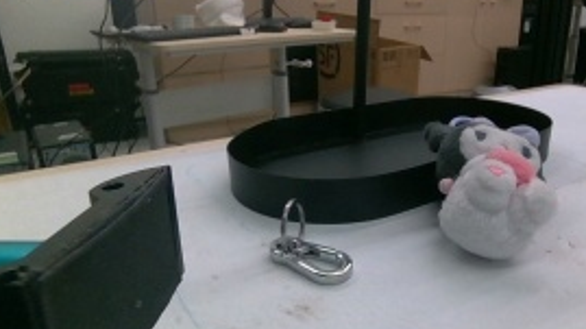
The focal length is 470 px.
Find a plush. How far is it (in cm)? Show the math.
Pixel: (499, 199)
Opposite edges: (446, 194), (540, 179)
Span in the image = sqrt((540 - 446)^2 + (194 - 179)^2) = 95 px
Real span ≈ 4.8 cm
Depth = focal length * real span / span in the image = 470 * 4.8 / 95 = 23.7 cm
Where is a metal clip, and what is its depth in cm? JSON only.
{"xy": [323, 264], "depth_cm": 24.8}
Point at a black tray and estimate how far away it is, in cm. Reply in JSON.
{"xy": [345, 160], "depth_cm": 40.1}
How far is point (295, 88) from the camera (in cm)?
271.0
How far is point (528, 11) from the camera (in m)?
3.473
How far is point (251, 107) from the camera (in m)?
2.075
